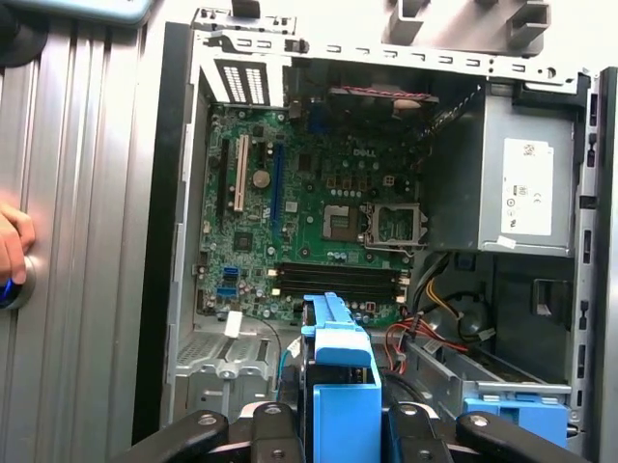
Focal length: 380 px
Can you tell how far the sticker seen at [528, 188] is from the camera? 31.2 centimetres.
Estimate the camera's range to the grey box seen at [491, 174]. 31.0 centimetres.
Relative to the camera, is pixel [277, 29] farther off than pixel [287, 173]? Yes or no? No.
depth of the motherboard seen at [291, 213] 44.1 centimetres.
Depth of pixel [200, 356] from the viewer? 33.8 centimetres.
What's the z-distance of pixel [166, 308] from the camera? 27.8 centimetres.
